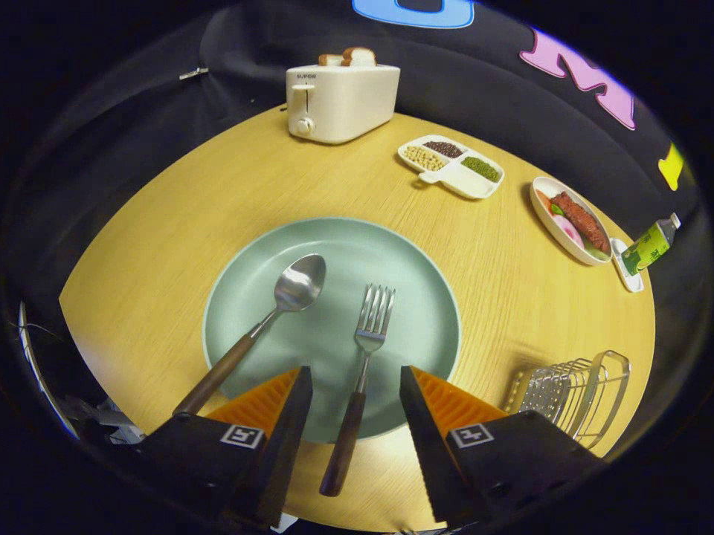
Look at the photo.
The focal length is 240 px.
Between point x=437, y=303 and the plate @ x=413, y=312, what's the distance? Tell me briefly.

Straight line: 2.1 centimeters.

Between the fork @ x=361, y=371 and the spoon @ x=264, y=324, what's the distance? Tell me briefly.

Straight line: 8.3 centimeters.

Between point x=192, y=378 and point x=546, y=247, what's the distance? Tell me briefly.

Straight line: 43.9 centimeters.

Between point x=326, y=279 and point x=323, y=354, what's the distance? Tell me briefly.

Straight line: 7.2 centimeters.

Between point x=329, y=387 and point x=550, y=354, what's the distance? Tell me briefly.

Straight line: 22.1 centimeters.

